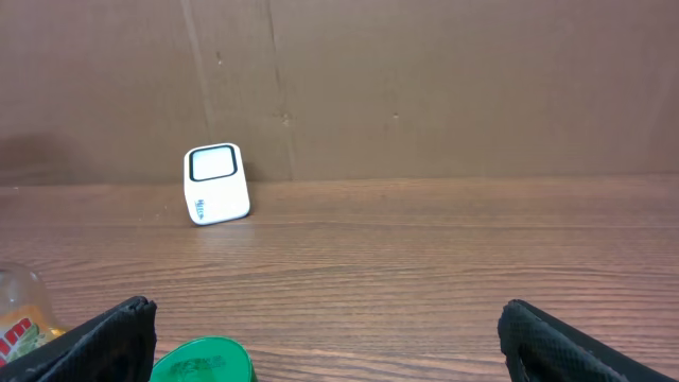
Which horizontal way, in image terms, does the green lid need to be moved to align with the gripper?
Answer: right
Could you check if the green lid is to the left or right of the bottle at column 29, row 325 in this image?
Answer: right
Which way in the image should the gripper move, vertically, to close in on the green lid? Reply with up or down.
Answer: down
